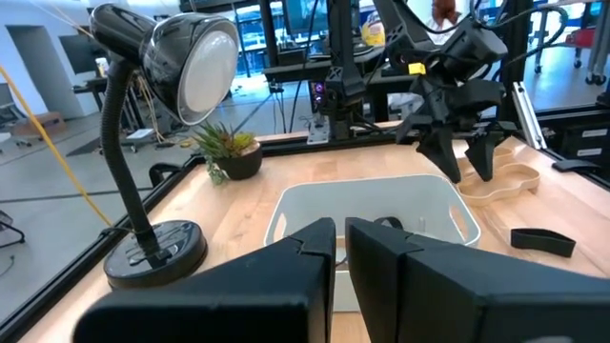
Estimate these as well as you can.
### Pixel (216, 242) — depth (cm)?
45.1

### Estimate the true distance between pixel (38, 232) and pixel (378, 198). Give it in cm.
307.9

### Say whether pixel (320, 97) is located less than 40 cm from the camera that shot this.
No

